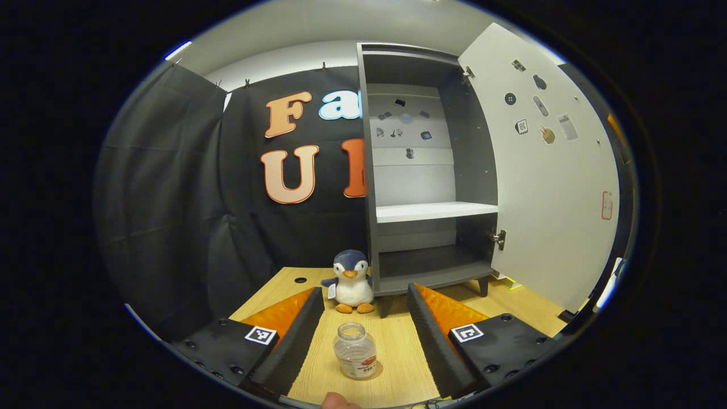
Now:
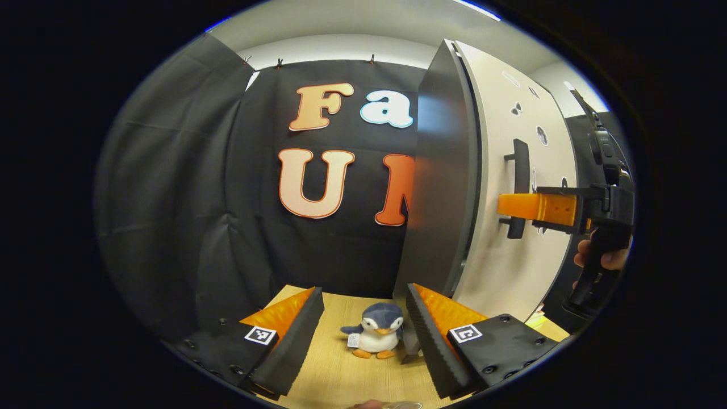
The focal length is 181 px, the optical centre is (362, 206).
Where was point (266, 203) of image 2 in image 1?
[257, 200]
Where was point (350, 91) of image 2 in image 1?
[308, 97]
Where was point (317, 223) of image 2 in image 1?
[299, 207]
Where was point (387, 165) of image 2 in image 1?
[346, 149]
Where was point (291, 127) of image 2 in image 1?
[266, 135]
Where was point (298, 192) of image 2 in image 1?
[280, 185]
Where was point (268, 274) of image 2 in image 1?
[267, 260]
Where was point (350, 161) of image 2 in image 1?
[316, 152]
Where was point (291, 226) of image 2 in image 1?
[279, 214]
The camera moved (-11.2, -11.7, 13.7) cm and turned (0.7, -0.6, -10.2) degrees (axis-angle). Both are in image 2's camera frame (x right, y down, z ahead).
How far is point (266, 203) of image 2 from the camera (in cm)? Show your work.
Same point in image 1: (257, 200)
Lens distortion: too large to triangulate
Depth ≈ 72.8 cm
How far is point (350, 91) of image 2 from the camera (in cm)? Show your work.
Same point in image 1: (308, 97)
Lens distortion: too large to triangulate
Depth ≈ 69.9 cm
